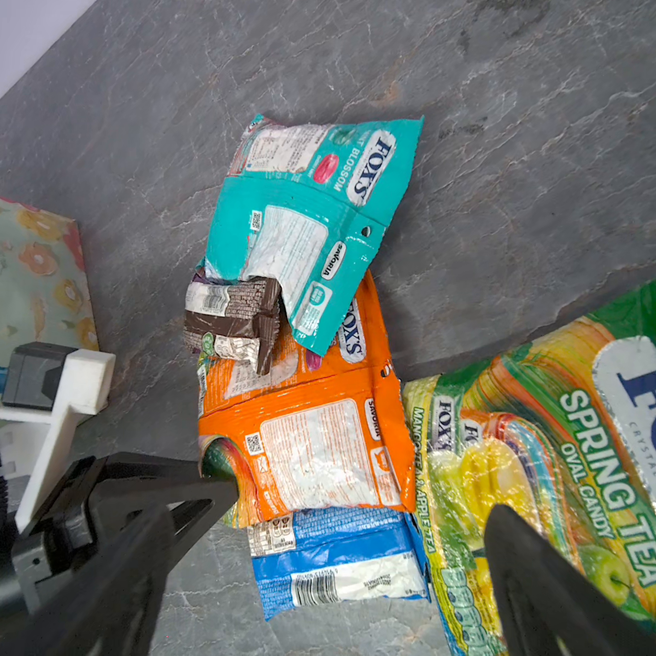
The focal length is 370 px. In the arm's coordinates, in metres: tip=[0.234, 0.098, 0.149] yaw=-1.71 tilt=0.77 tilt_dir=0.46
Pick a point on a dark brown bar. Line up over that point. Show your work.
Dark brown bar: pixel (235, 318)
Spot straight below the gripper: (424, 450)
Gap right in the picture ~ -0.110 m
Gap up in the picture ~ 0.068 m
Picture right, in the arm's axes = (cos(yaw), sin(yaw)) = (cos(-1.71), sin(-1.71)) = (-0.139, -0.990)
Picture up, in the arm's axes = (-sin(yaw), cos(yaw)) = (0.990, -0.139)
Move = gap right * picture right + gap up * picture up = -0.110 * (-0.139, -0.990) + 0.068 * (0.990, -0.139) = (0.083, 0.099) m
New position = tip + move = (0.234, 0.098) + (0.083, 0.099) = (0.317, 0.197) m
Length of the move = sqrt(0.083**2 + 0.099**2) = 0.129 m
Already lined up (within 0.02 m)? 0.129 >= 0.02, so no
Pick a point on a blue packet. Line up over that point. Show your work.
Blue packet: pixel (337, 561)
Spot straight below the gripper: (424, 450)
Gap right in the picture ~ -0.057 m
Gap up in the picture ~ -0.067 m
Picture right, in the arm's axes = (cos(yaw), sin(yaw)) = (cos(-1.71), sin(-1.71)) = (-0.139, -0.990)
Picture up, in the arm's axes = (-sin(yaw), cos(yaw)) = (0.990, -0.139)
Move = gap right * picture right + gap up * picture up = -0.057 * (-0.139, -0.990) + (-0.067) * (0.990, -0.139) = (-0.058, 0.066) m
New position = tip + move = (0.234, 0.098) + (-0.058, 0.066) = (0.176, 0.164) m
Length of the move = sqrt((-0.058)**2 + 0.066**2) = 0.088 m
Already lined up (within 0.02 m)? 0.088 >= 0.02, so no
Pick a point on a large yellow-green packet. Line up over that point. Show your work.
Large yellow-green packet: pixel (621, 455)
Spot straight below the gripper: (424, 450)
Gap right in the picture ~ 0.080 m
Gap up in the picture ~ 0.006 m
Picture right, in the arm's axes = (cos(yaw), sin(yaw)) = (cos(-1.71), sin(-1.71)) = (-0.139, -0.990)
Picture up, in the arm's axes = (-sin(yaw), cos(yaw)) = (0.990, -0.139)
Move = gap right * picture right + gap up * picture up = 0.080 * (-0.139, -0.990) + 0.006 * (0.990, -0.139) = (-0.005, -0.080) m
New position = tip + move = (0.234, 0.098) + (-0.005, -0.080) = (0.229, 0.018) m
Length of the move = sqrt((-0.005)**2 + (-0.080)**2) = 0.080 m
Already lined up (within 0.02 m)? 0.080 >= 0.02, so no
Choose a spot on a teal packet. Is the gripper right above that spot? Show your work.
Teal packet: pixel (309, 228)
Spot straight below the gripper: (424, 450)
Gap right in the picture ~ -0.053 m
Gap up in the picture ~ 0.112 m
Picture right, in the arm's axes = (cos(yaw), sin(yaw)) = (cos(-1.71), sin(-1.71)) = (-0.139, -0.990)
Picture up, in the arm's axes = (-sin(yaw), cos(yaw)) = (0.990, -0.139)
Move = gap right * picture right + gap up * picture up = -0.053 * (-0.139, -0.990) + 0.112 * (0.990, -0.139) = (0.118, 0.037) m
New position = tip + move = (0.234, 0.098) + (0.118, 0.037) = (0.352, 0.135) m
Length of the move = sqrt(0.118**2 + 0.037**2) = 0.124 m
Lined up (within 0.02 m)? 0.124 >= 0.02, so no
